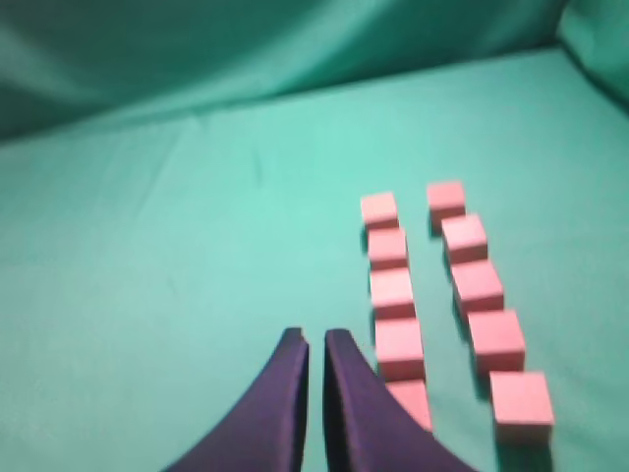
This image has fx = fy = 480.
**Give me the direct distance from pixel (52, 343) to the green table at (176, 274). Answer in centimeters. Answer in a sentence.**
Measured in 3D, the distance from pixel (52, 343) to the green table at (176, 274) is 11 cm.

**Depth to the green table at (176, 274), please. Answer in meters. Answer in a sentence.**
The green table at (176, 274) sits 0.44 m from the camera.

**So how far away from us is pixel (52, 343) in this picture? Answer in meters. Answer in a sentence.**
The distance between the lens and pixel (52, 343) is 0.41 m.

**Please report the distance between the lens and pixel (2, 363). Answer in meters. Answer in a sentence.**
The estimated depth of pixel (2, 363) from the camera is 0.41 m.

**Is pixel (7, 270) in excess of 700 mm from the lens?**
no

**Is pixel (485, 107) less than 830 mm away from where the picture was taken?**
yes

